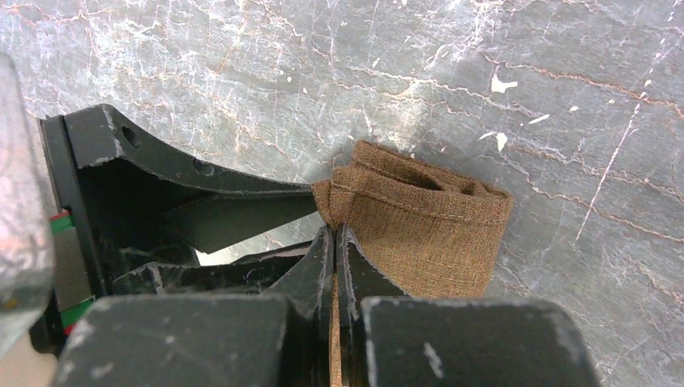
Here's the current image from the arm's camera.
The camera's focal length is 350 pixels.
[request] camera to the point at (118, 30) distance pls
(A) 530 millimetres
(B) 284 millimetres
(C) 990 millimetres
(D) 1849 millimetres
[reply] B
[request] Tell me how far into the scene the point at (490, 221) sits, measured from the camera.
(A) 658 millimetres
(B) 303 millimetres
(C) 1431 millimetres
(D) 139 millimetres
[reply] D
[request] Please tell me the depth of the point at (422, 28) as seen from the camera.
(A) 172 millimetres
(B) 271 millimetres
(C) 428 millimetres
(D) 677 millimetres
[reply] A
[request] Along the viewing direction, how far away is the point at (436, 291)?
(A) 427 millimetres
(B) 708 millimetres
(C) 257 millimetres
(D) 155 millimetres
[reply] D
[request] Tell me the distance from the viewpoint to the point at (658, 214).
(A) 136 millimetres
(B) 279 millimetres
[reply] A
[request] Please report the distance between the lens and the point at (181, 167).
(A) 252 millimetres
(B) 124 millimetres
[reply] B
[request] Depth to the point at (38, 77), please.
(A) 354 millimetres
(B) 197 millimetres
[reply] A
